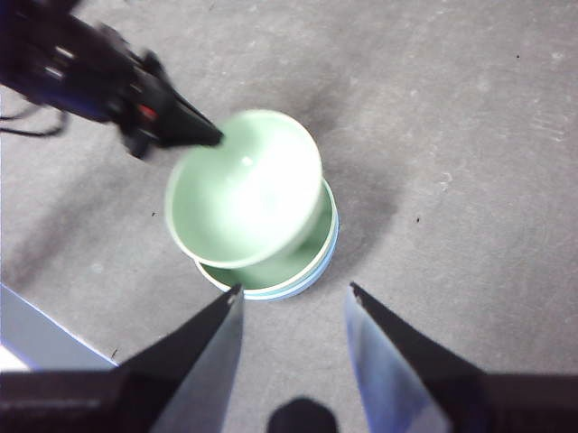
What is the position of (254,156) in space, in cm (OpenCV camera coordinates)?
(-3.7, -5.2, 35.8)

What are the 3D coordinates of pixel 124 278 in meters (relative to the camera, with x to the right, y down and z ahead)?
(-0.189, 0.069, 0.448)

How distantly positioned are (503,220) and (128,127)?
13.10 inches

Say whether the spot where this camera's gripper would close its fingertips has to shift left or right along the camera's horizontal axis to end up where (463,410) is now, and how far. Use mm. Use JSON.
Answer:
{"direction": "right", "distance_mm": 25}

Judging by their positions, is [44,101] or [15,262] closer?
[44,101]

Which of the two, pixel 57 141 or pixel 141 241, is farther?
pixel 57 141

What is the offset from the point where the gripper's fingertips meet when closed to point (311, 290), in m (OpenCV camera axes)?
(0.015, 0.047, 0.258)

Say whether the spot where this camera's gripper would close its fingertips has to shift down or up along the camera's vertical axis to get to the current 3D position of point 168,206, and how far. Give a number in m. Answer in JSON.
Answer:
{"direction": "up", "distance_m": 0.033}

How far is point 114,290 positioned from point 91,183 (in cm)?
16.2

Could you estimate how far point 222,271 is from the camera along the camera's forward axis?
35.9 cm

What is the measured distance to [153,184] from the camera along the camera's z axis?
0.504m

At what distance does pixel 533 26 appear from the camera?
1.574 ft

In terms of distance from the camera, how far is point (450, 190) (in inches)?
15.93

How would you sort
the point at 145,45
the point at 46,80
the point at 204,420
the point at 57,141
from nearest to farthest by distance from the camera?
the point at 204,420 < the point at 46,80 < the point at 57,141 < the point at 145,45

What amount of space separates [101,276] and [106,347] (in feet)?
0.269

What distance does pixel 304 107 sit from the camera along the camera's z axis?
19.89 inches

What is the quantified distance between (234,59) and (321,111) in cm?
17.3

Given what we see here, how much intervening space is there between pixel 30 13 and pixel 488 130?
0.407 m

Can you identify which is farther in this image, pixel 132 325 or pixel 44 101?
pixel 132 325

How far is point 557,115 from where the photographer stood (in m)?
0.416

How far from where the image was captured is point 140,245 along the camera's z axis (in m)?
0.464

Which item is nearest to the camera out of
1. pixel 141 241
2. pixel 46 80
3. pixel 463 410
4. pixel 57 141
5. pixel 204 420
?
pixel 463 410

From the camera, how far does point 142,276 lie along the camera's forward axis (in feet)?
1.456

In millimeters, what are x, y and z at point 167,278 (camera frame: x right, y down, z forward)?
(-137, 68, 436)

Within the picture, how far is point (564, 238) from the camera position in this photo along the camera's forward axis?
359 mm

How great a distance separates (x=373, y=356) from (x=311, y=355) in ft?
0.914

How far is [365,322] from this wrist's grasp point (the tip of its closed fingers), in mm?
34
